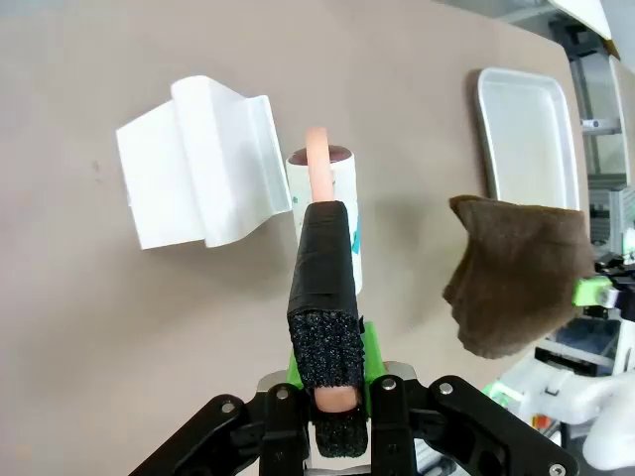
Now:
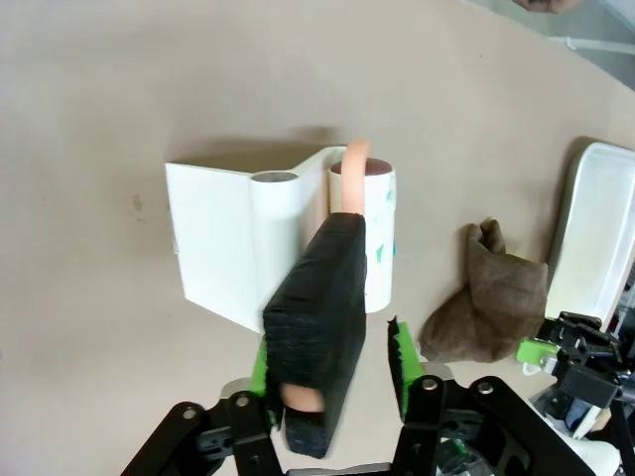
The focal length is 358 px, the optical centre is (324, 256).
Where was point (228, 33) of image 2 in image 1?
[152, 34]
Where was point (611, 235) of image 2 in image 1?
[548, 163]
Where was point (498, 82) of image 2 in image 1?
[375, 37]
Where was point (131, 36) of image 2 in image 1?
[84, 46]
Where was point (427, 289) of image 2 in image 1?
[369, 222]
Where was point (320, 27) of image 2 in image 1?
[218, 20]
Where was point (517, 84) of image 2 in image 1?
[393, 37]
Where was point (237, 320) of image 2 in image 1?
[184, 236]
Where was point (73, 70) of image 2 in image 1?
[43, 75]
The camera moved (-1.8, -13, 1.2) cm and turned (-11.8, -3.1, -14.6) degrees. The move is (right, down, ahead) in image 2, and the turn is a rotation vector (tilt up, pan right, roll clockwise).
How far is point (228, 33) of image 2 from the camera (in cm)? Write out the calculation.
In image 1: (152, 34)
Lens distortion: too large to triangulate
Estimated depth ≈ 19.5 cm
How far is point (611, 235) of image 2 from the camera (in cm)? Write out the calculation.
In image 1: (548, 163)
Lens distortion: too large to triangulate
Estimated depth ≈ 49.4 cm
